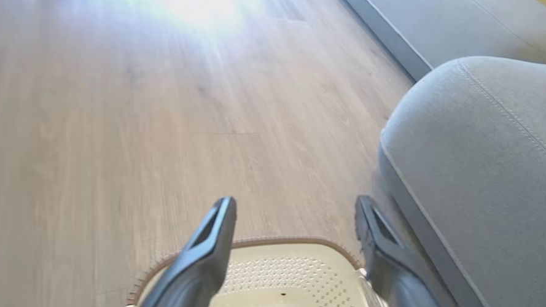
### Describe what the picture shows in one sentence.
Two dark gripper fingers reach over a beige object with small holes on a wood-look floor, with grey upholstered furniture on the right.

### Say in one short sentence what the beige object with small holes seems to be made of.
It seems to be made of plastic.

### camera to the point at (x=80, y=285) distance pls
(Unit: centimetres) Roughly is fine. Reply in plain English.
From the viewpoint of this photo, the point at (x=80, y=285) is 47 cm away.

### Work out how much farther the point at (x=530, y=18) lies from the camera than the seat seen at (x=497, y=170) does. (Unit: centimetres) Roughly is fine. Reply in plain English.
In this image, the point at (x=530, y=18) is behind the seat seen at (x=497, y=170) by roughly 39 cm.

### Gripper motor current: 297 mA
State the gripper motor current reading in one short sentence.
The gripper motor current is 297 mA.

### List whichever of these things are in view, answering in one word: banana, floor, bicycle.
Floor

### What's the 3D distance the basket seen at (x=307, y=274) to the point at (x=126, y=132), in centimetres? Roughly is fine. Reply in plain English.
The actual distance between the basket seen at (x=307, y=274) and the point at (x=126, y=132) is close to 48 cm.

